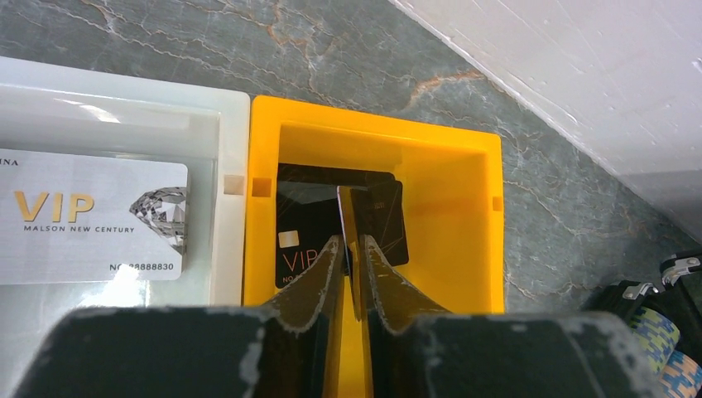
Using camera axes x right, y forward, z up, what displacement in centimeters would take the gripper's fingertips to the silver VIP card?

(-11.1, 0.3, 1.5)

